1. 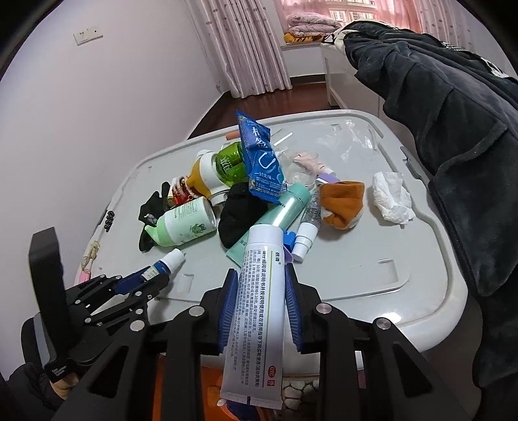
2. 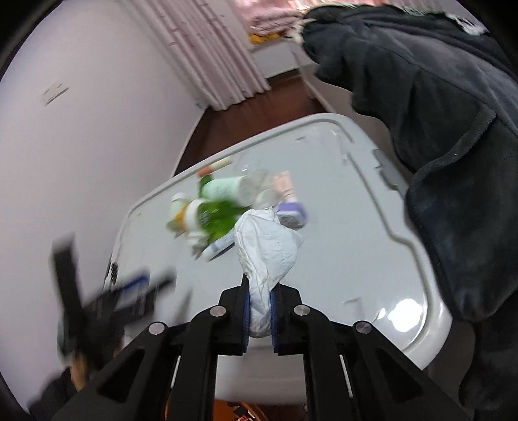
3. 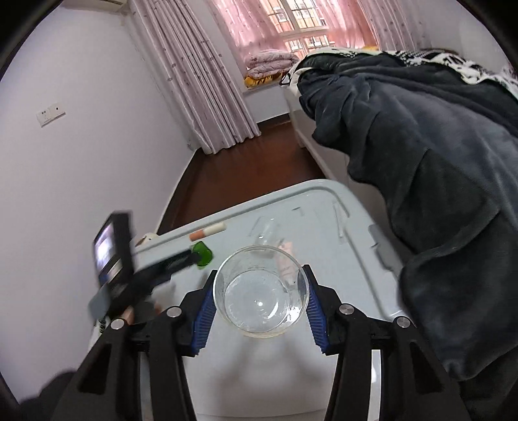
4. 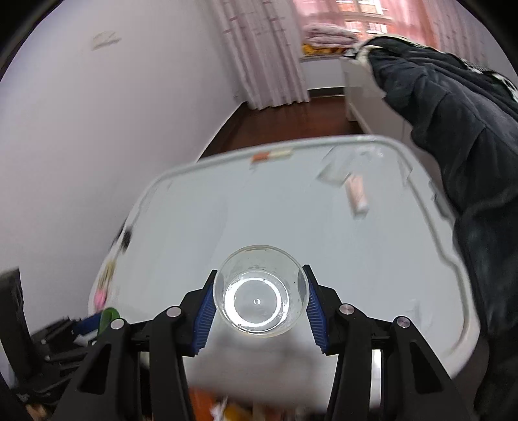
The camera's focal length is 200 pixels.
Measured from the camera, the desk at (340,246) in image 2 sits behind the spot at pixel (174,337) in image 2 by 14.3 centimeters.
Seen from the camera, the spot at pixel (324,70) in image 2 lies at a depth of 29.4 centimeters.
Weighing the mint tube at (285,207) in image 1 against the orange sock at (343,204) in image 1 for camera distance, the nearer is the orange sock.
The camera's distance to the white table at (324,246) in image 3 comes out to 28.9 centimeters.
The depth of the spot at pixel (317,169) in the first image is 27.3 centimeters.
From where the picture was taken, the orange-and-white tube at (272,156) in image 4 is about 38.0 centimeters away.
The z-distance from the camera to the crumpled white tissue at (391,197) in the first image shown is 18.8 centimeters.
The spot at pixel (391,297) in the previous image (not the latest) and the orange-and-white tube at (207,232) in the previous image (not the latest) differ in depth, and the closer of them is the spot at pixel (391,297) in the previous image (not the latest).
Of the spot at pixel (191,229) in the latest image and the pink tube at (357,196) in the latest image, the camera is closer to the pink tube at (357,196) in the latest image.
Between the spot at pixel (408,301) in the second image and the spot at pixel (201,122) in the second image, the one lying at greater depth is the spot at pixel (201,122) in the second image.
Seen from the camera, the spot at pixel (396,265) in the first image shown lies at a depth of 16.6 centimeters.
